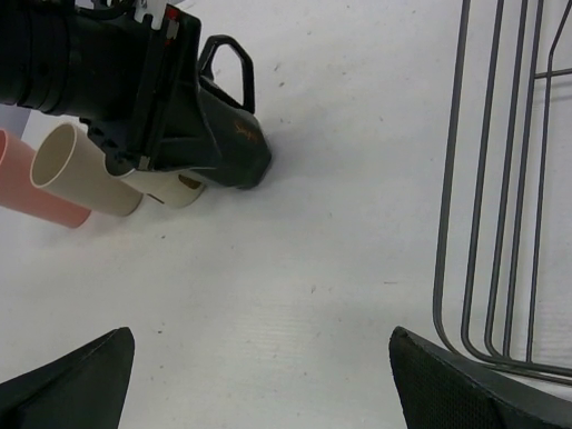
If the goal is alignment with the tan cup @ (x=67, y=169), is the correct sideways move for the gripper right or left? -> Left.
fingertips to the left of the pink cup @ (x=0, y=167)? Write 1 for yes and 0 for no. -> 0
